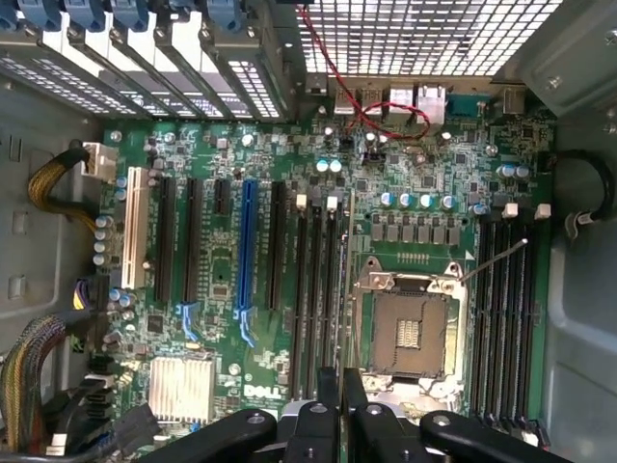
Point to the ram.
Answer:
[348,279]

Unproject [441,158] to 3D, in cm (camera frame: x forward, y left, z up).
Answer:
(26.4, -9.3, 5.4)

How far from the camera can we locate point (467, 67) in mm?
215

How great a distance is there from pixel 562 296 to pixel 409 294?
98mm

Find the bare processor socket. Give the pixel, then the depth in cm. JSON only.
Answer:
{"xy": [409, 332], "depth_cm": 26.3}

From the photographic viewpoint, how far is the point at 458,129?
0.26m

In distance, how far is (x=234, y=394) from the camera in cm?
27.5

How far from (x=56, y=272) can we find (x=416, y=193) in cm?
25.3

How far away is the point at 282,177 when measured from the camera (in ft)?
0.90

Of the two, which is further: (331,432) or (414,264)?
(414,264)

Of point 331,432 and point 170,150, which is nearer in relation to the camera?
point 331,432

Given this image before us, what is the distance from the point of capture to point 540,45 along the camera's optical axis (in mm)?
184

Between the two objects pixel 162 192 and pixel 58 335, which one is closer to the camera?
pixel 58 335

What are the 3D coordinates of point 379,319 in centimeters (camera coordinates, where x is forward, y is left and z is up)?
(26.5, -5.0, -5.8)

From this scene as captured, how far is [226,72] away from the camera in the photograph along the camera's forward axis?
0.19 metres

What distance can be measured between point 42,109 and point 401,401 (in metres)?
0.30

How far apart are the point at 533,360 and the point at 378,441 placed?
22.3 centimetres

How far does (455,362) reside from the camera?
26.1 cm

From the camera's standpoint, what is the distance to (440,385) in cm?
25.9
